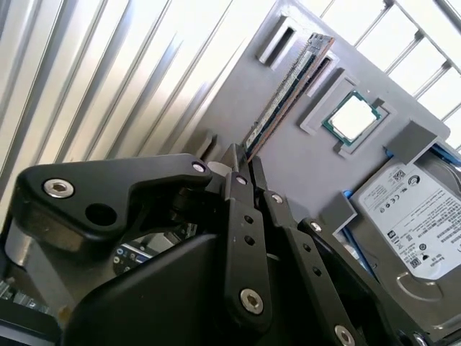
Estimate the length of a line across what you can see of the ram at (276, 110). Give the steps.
True size ≈ 6.6 cm
Edges: (250, 153), (324, 35)
Apparent size = sqrt((324 - 250)^2 + (153 - 35)^2) = 139 px
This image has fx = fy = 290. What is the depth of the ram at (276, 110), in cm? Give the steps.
Distance = focal length * true size / apparent size = 290 * 6.6 / 139 = 13.8 cm
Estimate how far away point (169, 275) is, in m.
0.067
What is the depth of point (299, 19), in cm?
21.8
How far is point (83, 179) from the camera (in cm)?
7.3
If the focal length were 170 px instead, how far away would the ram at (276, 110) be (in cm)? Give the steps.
Distance = focal length * true size / apparent size = 170 * 6.6 / 139 = 8.1 cm
